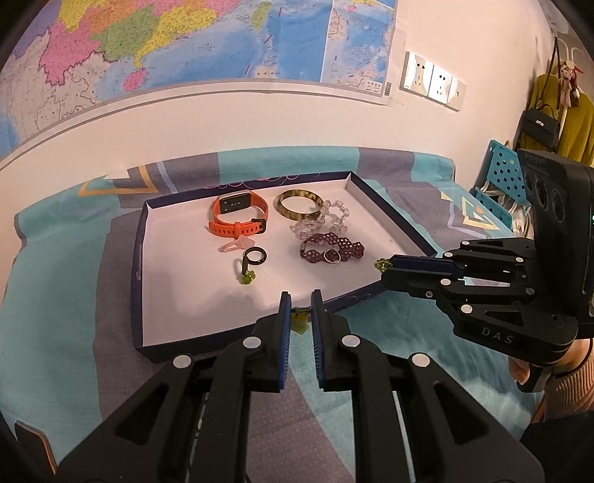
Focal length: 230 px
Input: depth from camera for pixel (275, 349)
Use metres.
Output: 0.077 m
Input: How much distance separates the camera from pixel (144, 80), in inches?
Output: 7.6 in
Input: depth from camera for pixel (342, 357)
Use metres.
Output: 0.073 m
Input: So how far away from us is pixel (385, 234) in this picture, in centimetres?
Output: 28.4 cm
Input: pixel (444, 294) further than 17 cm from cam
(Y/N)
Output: N
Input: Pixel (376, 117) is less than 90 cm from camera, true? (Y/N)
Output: Y
